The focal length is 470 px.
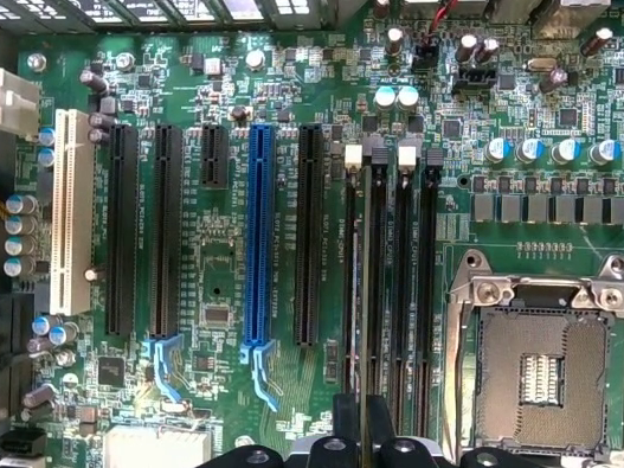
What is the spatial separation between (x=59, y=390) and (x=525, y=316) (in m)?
0.205

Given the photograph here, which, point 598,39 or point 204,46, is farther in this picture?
point 204,46

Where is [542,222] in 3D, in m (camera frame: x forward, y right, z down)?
(0.186, 0.094, -0.005)

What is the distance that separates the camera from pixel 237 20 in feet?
0.639

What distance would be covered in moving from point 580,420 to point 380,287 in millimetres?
96

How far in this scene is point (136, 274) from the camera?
205 mm

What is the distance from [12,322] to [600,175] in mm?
251

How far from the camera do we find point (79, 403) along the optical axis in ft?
0.689

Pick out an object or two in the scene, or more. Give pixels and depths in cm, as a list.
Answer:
- ram [365,297]: 19.2 cm

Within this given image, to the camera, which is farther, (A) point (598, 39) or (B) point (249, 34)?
(B) point (249, 34)

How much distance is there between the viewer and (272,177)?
0.198 metres

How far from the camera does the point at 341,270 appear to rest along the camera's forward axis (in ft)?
0.643

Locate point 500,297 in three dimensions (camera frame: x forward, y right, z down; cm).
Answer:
(18.4, 7.5, 2.6)

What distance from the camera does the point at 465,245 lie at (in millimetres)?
190

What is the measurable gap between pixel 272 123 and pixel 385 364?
112 millimetres

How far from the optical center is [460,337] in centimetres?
18.9

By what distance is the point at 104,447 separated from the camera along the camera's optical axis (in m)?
0.198

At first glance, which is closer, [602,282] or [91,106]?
[602,282]
